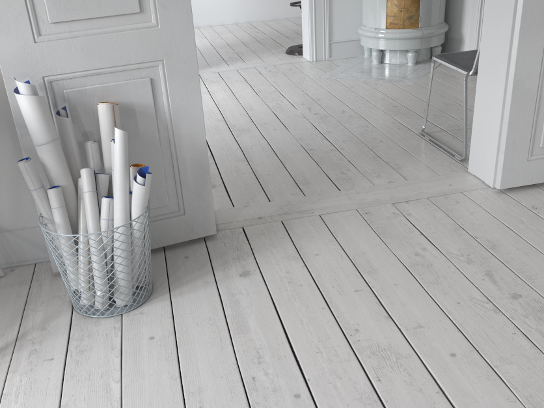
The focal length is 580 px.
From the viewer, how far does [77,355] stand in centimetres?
181

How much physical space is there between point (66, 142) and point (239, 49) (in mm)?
4456

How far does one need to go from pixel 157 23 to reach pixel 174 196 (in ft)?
2.19

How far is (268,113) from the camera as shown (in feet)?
13.2

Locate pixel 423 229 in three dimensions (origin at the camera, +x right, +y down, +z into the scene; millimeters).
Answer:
(628, 105, 2420)

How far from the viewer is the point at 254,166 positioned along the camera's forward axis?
10.3 feet

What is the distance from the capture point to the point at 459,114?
3.75 meters

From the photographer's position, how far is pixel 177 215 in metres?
2.33

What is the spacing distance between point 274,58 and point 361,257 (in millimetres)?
3793

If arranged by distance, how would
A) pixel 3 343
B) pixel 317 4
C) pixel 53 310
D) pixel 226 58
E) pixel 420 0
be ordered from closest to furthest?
pixel 3 343
pixel 53 310
pixel 420 0
pixel 317 4
pixel 226 58

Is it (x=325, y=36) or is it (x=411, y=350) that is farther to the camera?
(x=325, y=36)

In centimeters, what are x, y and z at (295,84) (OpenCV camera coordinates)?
(19, -97, 469)

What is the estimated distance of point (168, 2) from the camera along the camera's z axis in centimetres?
200

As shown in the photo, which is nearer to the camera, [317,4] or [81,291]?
[81,291]

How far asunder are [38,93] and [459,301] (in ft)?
5.22

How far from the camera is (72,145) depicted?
1.99 m

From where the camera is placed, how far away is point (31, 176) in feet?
6.14

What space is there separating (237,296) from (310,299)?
10.2 inches

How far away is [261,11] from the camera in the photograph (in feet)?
25.7

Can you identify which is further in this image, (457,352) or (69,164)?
(69,164)

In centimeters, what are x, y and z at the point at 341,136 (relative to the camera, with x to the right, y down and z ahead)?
(42, -40, 348)

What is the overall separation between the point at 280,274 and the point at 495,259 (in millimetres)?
804

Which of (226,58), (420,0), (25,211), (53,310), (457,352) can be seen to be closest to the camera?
(457,352)
